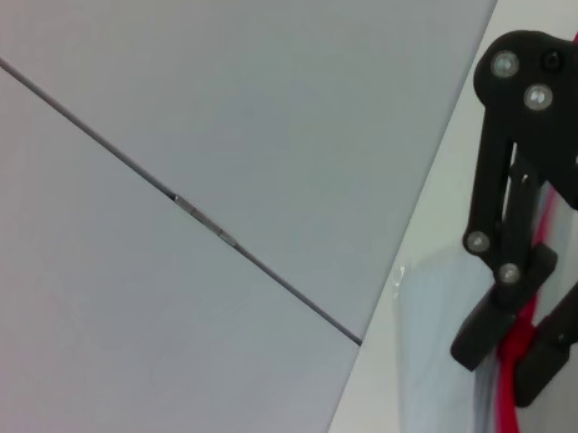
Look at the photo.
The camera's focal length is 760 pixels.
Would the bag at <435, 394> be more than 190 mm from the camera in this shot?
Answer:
Yes.
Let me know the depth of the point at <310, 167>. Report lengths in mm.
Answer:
Around 433 mm.
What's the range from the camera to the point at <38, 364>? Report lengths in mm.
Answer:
Around 334 mm.
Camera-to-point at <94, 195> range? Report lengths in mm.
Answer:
Around 349 mm.
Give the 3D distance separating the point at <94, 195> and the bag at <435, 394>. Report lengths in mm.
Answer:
Around 201 mm.
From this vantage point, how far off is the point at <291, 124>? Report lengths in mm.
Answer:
Around 424 mm.
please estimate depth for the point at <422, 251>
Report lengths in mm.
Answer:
Around 466 mm.
